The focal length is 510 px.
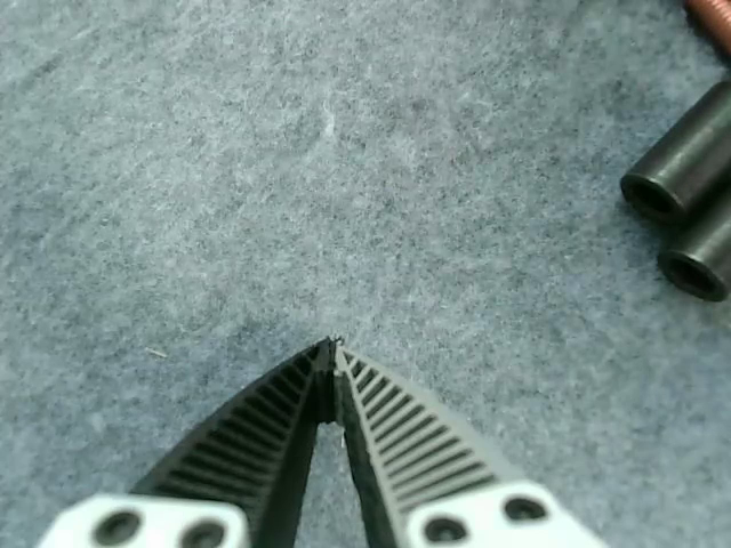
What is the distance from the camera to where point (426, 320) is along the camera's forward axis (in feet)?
0.457

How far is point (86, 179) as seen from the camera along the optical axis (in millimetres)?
155

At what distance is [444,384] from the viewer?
0.137 metres

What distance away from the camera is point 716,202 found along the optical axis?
125mm

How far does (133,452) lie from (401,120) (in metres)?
0.119

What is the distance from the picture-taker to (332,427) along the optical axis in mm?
139

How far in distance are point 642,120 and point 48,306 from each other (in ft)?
0.574

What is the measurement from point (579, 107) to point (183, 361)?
0.427ft

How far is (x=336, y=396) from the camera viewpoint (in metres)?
0.119

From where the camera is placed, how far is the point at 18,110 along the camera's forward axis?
0.160 m

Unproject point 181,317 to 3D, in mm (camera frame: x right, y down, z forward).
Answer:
(-52, 13, 146)

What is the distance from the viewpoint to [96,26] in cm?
16.1

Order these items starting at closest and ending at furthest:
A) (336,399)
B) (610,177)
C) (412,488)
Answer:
(412,488), (336,399), (610,177)

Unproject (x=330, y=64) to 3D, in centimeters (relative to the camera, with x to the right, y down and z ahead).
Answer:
(-1.0, -6.1, 15.1)

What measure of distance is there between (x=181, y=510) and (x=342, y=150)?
0.338 feet

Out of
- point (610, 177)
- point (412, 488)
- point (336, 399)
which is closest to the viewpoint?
point (412, 488)

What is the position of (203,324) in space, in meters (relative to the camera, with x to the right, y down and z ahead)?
(-0.045, 0.014, 0.145)

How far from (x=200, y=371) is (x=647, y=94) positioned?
0.474 feet

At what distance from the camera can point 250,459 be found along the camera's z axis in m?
0.089

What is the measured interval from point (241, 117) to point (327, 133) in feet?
0.086

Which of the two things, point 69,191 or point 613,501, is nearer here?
point 613,501

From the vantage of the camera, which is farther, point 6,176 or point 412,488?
point 6,176
